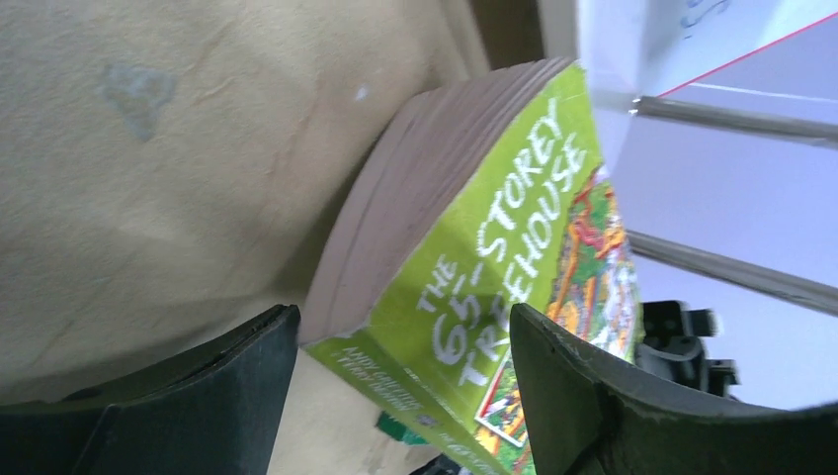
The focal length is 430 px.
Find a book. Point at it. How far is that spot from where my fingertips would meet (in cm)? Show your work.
Where the fingertips would meet: at (403, 313), depth: about 14.8 cm
Book: at (478, 227), depth: about 14.1 cm
Forward = object depth - fingertip depth = 14.1 - 14.8 = -0.7 cm
Right of the fingertips: about 2.5 cm
Down from the fingertips: about -3.0 cm
Distance = sqrt(forward^2 + right^2 + down^2) = sqrt((-0.7)^2 + 2.5^2 + (-3.0)^2) = 4.0 cm
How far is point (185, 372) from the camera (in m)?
0.084
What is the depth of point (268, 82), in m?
0.129
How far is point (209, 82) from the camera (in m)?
0.113
